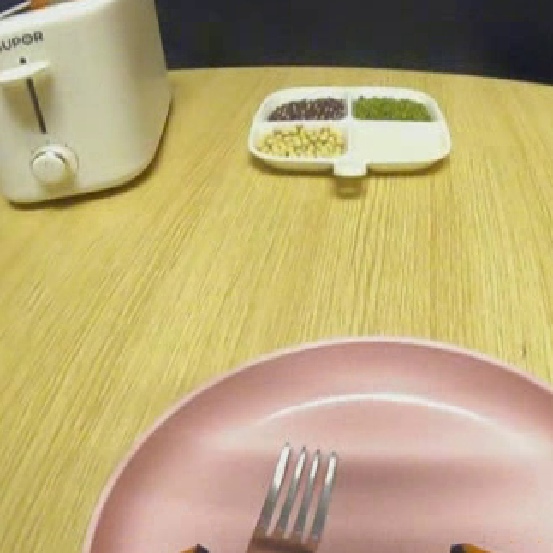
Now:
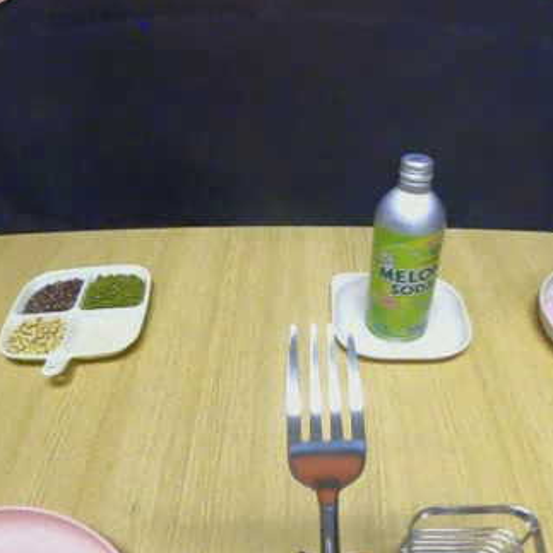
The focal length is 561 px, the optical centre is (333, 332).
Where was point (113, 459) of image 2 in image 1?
[469, 286]
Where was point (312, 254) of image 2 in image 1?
out of view
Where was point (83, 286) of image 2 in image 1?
[344, 103]
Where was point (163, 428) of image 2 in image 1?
[524, 254]
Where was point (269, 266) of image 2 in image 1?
out of view
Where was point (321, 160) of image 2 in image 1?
out of view
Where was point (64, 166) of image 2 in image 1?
[278, 10]
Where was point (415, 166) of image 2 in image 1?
out of view
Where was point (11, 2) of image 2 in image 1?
out of view
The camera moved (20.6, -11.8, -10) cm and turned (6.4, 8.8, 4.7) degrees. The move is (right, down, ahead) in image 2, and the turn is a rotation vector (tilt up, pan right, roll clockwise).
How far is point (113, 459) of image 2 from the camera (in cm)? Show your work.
Same point in image 1: (469, 286)
Lens distortion: too large to triangulate
Estimated depth ≈ 42.2 cm
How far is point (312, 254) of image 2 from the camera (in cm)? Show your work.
Same point in image 1: out of view, so can't triangulate
Estimated depth ≈ 68.7 cm
